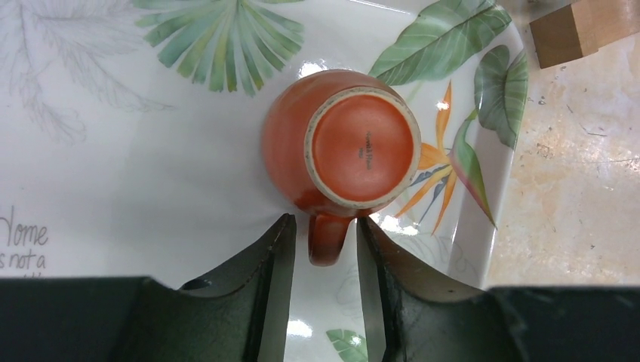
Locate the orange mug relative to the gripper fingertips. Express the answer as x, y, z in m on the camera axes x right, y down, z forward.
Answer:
(0.005, -0.034, -0.047)
